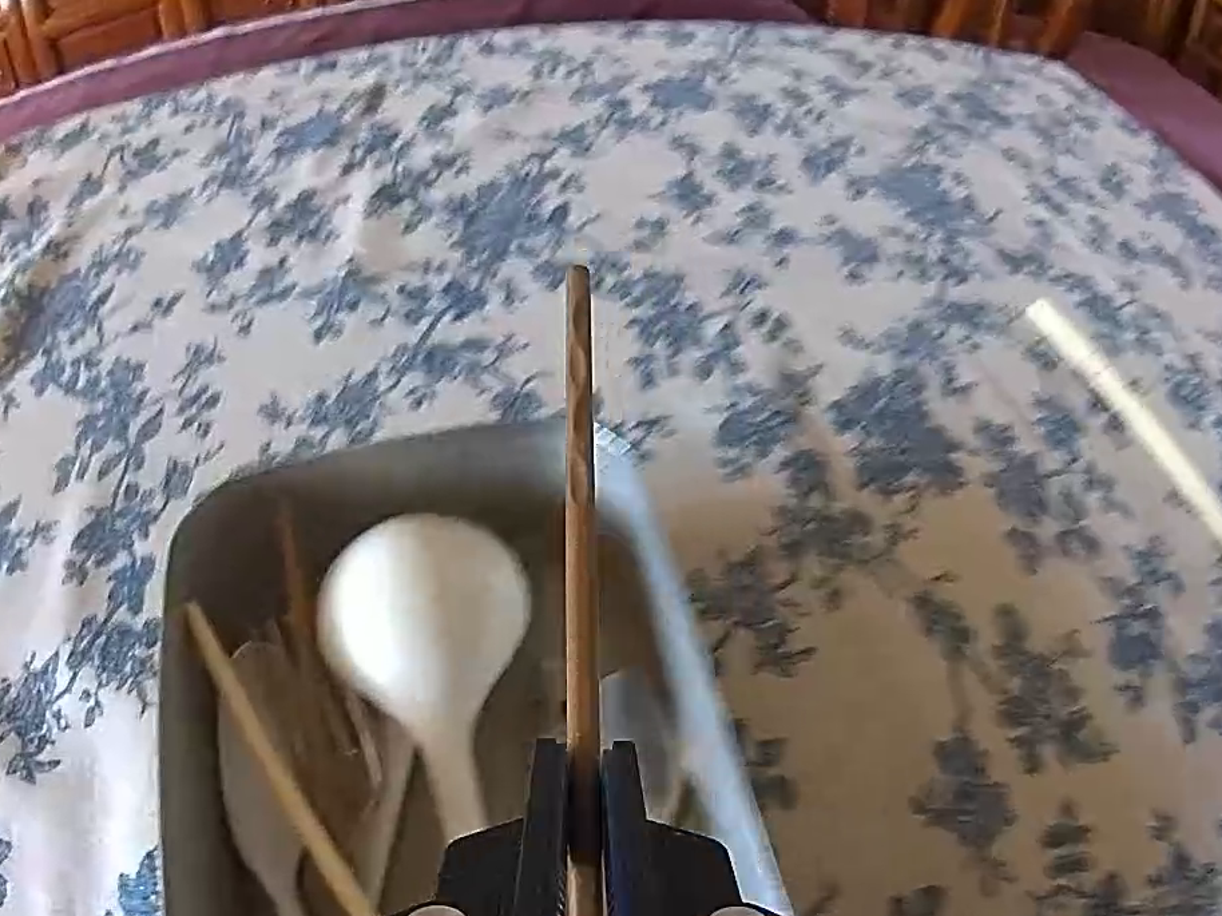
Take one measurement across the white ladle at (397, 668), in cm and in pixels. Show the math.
Physical span: about 4.2 cm
Edges: (323, 653), (491, 687)
Apparent span = sqrt((491 - 323)^2 + (687 - 653)^2) = 171 px
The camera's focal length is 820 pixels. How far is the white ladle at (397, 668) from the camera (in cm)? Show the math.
Depth = focal length * physical span / apparent span = 820 * 4.2 / 171 = 20.1 cm
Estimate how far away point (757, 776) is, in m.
0.215
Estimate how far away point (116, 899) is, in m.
0.188
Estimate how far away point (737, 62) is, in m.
0.503
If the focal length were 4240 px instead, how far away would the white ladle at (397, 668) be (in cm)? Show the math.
Depth = focal length * physical span / apparent span = 4240 * 4.2 / 171 = 104.1 cm
